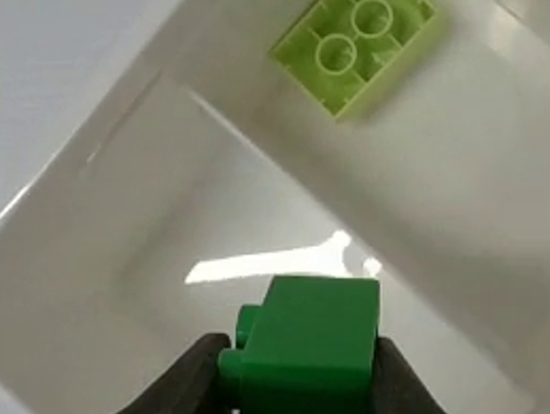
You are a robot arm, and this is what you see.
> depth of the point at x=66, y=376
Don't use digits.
Nine inches
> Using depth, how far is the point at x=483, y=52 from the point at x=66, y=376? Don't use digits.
Seven inches
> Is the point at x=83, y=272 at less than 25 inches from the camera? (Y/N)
Y
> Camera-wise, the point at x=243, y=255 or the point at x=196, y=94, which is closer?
The point at x=196, y=94
